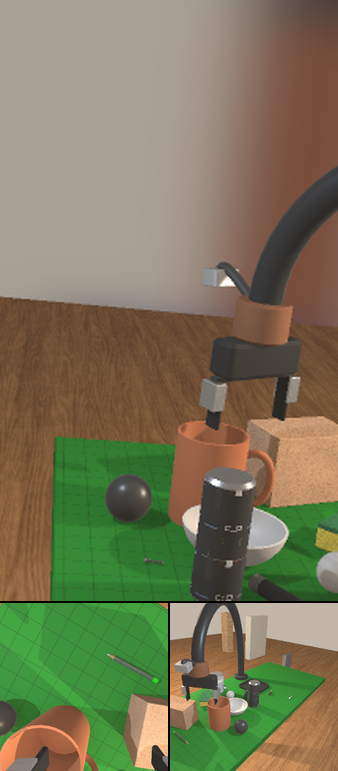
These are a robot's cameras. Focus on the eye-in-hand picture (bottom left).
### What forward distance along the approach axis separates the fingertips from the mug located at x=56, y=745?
The mug located at x=56, y=745 is 10.8 cm ahead.

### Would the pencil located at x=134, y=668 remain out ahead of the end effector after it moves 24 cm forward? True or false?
false

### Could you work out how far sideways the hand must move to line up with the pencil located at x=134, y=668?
5.5 cm right or so.

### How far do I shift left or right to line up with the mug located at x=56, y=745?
Roughly 7.5 cm left for the mug located at x=56, y=745.

